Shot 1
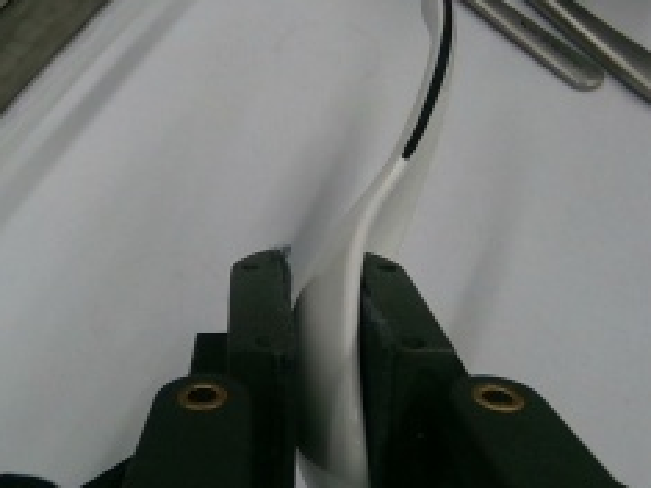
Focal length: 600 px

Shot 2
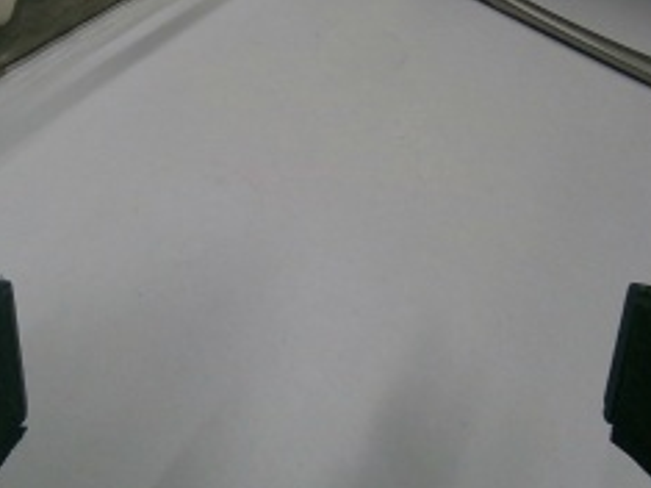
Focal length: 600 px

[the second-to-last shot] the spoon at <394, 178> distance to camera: 11 cm
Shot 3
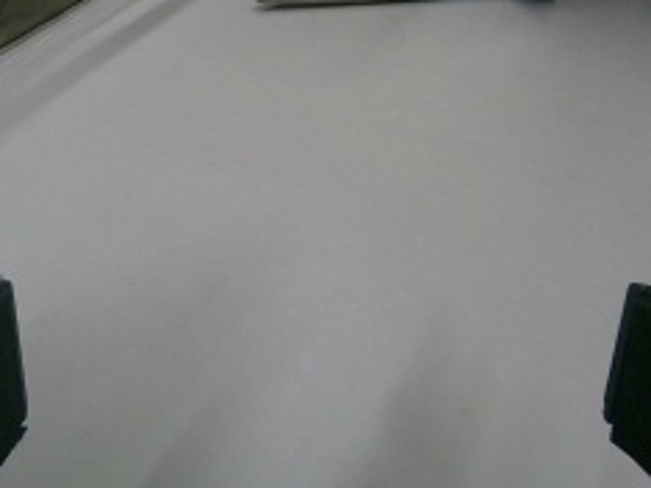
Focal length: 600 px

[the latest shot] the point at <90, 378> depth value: 14 cm
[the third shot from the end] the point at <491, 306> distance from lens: 18 cm
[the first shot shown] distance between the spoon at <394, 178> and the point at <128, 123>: 13 cm
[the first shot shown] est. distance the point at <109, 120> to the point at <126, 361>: 9 cm
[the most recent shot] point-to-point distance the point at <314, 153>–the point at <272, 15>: 9 cm
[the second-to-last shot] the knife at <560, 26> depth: 30 cm
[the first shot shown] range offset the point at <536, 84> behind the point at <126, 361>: 7 cm
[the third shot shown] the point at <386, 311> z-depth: 17 cm
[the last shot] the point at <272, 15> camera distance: 26 cm
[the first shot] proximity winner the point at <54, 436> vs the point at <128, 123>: The point at <54, 436>
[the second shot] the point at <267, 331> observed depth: 16 cm
